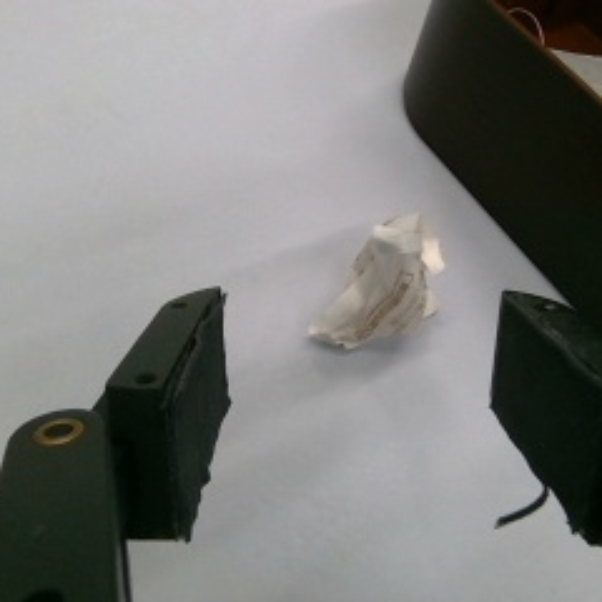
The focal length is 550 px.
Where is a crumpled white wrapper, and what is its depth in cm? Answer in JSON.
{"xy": [385, 282], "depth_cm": 15.4}
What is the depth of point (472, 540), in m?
0.152
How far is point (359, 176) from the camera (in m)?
0.208
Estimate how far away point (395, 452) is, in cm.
16.1
